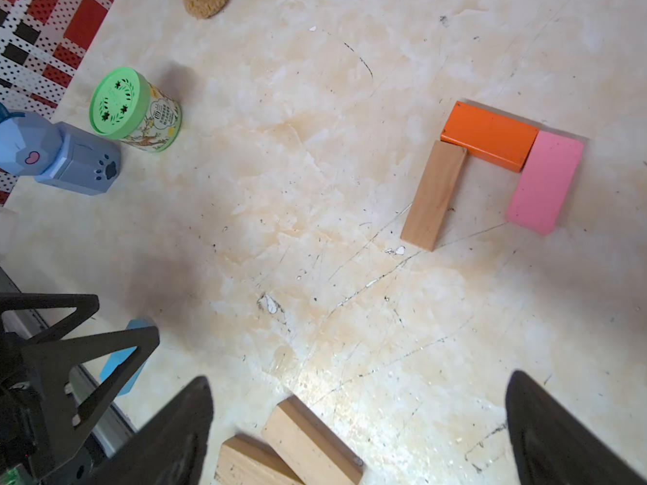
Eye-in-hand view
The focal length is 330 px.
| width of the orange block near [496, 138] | 32 mm. |
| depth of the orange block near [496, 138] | 231 mm. |
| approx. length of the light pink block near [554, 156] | 62 mm. |
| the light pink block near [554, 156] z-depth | 217 mm. |
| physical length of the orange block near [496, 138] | 59 mm. |
